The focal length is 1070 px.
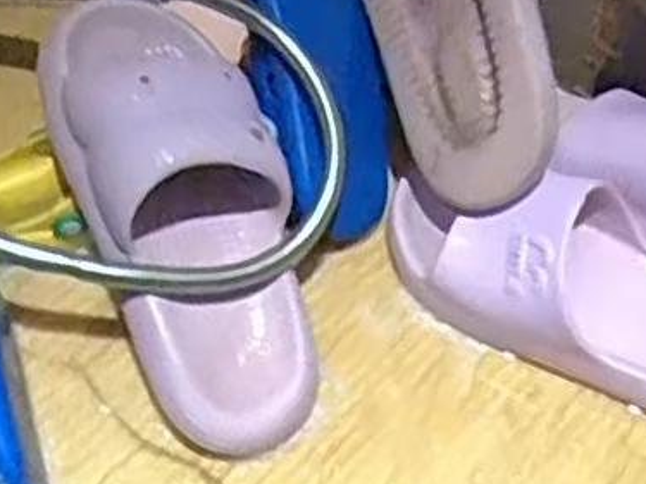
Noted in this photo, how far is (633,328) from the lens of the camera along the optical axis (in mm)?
578

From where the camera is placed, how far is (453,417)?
594 millimetres

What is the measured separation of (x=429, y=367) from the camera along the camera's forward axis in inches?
23.96

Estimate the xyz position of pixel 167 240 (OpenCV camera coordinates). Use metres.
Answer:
(-0.084, -0.001, 0.579)

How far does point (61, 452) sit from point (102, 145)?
6.60 inches

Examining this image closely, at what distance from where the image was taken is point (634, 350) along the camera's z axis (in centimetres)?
57.5

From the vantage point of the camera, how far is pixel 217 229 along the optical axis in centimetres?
59.2

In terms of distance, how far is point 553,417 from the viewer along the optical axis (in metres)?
0.595

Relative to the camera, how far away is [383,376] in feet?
1.987

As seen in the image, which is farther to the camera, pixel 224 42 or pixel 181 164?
pixel 224 42

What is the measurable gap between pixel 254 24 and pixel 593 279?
238mm

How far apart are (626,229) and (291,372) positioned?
210mm

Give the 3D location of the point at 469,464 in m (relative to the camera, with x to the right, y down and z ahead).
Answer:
(0.079, 0.120, 0.580)

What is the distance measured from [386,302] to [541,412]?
0.351 feet

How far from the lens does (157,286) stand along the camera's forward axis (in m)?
0.558

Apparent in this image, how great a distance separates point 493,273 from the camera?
580 mm

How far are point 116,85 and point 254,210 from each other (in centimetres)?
10.2

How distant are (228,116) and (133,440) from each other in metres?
0.183

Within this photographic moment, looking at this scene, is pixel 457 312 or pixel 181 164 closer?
pixel 181 164

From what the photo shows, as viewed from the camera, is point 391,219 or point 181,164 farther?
point 391,219

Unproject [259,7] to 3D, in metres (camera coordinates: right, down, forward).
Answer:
(-0.037, -0.135, 0.611)
